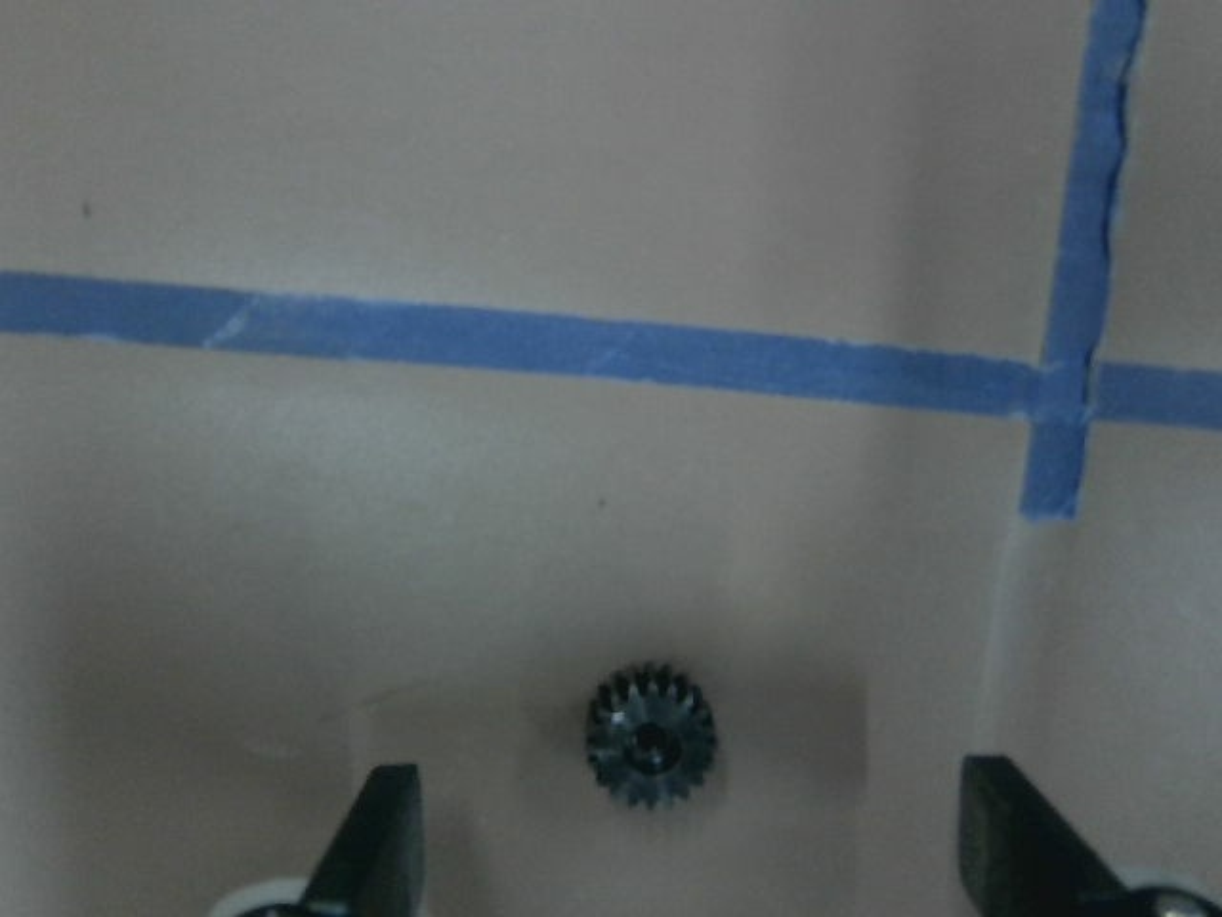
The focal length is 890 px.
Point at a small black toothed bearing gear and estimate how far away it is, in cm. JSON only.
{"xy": [652, 740], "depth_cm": 15.0}
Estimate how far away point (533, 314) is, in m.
0.15
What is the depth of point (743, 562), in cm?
15.3
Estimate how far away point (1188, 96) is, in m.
0.15
